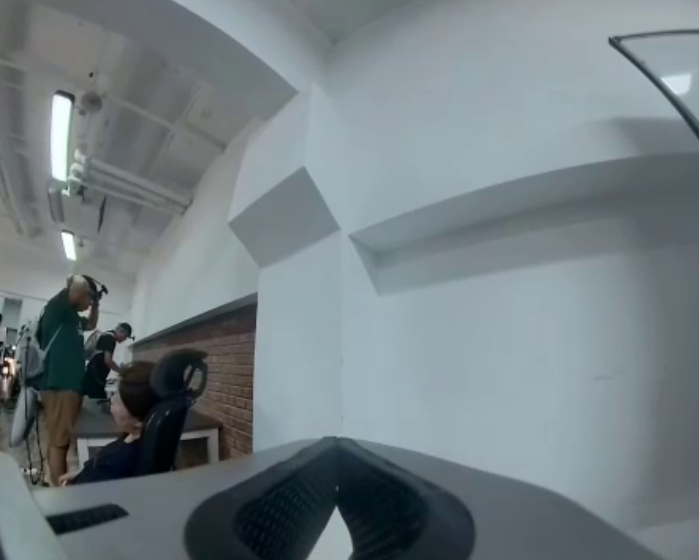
Query: Roughly how far is the surface at <538, 465> from the surface at <277, 195> in the actual scene?
Result: about 99.4 centimeters
Query: Can you see whether the surface at <538, 465> or the surface at <274, 356> is farther from the camera?
Result: the surface at <274, 356>
Query: What is the distance between the camera and the surface at <465, 344>?
Result: about 56.7 centimeters
